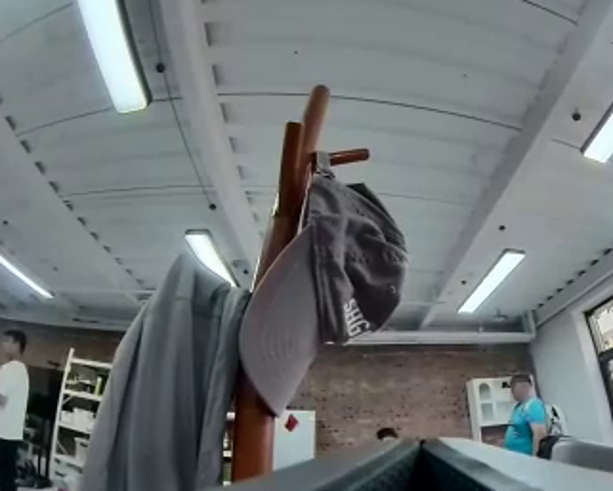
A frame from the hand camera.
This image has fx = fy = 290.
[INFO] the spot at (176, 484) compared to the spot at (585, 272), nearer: the spot at (176, 484)
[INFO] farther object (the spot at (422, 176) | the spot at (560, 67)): the spot at (422, 176)
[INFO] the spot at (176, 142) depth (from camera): 2.0 metres
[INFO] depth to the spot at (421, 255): 2.6 metres
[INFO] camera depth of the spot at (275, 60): 1.5 metres
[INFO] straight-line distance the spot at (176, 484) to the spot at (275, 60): 1.8 metres
